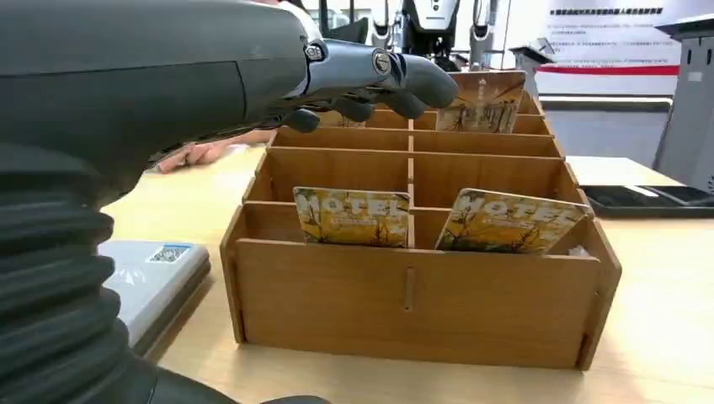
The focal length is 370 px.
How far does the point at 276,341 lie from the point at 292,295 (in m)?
0.034

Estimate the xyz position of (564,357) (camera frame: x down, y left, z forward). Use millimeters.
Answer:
(79, -107, 187)

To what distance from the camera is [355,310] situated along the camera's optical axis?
188 millimetres

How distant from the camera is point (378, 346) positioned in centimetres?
19.5

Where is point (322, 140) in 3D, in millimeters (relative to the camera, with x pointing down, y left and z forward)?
(-44, 22, 248)

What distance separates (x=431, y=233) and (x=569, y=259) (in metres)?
0.065

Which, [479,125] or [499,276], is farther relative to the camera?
[479,125]

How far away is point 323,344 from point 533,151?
0.176 m

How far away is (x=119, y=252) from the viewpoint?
246mm

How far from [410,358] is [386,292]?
44mm

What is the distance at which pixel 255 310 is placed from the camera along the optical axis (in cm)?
19.6

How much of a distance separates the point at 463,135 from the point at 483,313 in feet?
0.375

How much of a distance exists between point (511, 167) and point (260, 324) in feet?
0.566

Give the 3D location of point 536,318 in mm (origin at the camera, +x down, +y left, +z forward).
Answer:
(56, -89, 179)

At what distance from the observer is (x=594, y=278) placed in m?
0.168

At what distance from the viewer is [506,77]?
215mm

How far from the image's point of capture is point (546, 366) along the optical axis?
19.0 cm

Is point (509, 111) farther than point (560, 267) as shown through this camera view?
Yes

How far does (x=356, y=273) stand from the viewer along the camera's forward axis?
18.0 cm

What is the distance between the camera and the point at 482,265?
17.1cm
